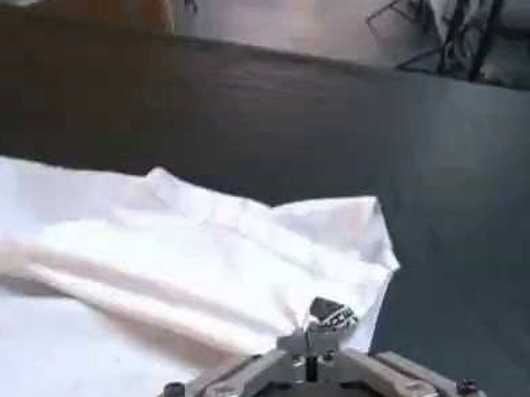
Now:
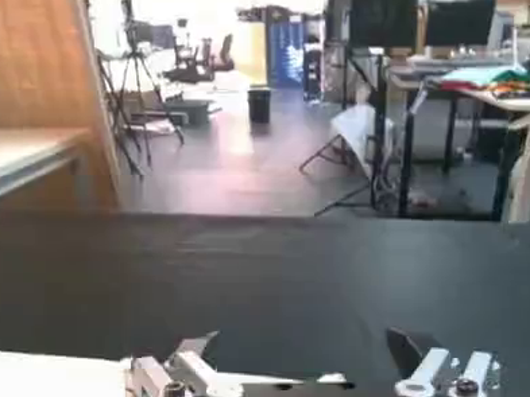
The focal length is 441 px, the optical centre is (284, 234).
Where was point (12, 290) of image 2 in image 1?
[46, 97]
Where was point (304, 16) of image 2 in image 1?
out of view
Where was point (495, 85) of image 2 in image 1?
out of view
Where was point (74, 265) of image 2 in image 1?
[109, 81]
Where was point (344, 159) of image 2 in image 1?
[419, 16]
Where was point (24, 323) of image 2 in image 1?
[55, 131]
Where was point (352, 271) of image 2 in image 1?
[399, 128]
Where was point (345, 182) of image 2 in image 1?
[415, 44]
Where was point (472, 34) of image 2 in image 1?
out of view
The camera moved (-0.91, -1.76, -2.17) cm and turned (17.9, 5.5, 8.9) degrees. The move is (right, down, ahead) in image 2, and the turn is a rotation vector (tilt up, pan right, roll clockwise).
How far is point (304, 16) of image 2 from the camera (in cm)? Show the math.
Match in image 1: out of view, so can't triangulate
Depth by eye ≈ 653.1 cm
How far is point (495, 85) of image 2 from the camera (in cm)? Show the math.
Match in image 1: out of view, so can't triangulate
Depth by eye ≈ 159.2 cm
